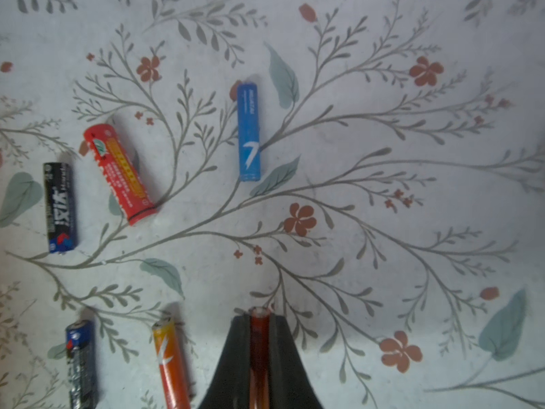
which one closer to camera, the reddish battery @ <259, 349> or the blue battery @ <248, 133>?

Pretty sure it's the reddish battery.

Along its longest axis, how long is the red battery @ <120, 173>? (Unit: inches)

I'd say 1.8in.

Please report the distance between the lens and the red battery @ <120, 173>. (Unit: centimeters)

It's roughly 10.7cm from the lens.

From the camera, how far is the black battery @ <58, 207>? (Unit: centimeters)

Estimated at 11.3cm.

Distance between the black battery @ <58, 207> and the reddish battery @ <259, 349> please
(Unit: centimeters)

About 11.4cm apart.

